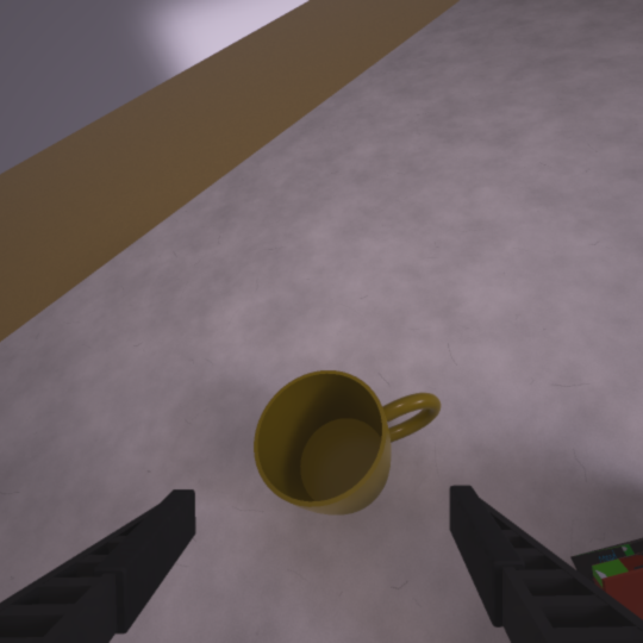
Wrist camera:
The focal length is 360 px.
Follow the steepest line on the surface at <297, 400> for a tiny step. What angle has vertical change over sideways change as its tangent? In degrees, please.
approx. 87°
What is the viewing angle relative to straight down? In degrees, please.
approx. 40°
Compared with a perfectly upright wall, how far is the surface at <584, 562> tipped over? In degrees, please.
approx. 0°
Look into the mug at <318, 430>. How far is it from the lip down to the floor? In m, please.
approx. 0.06 metres
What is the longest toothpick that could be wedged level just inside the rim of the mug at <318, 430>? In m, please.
approx. 0.07 metres
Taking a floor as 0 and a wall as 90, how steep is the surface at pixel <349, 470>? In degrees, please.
approx. 0°
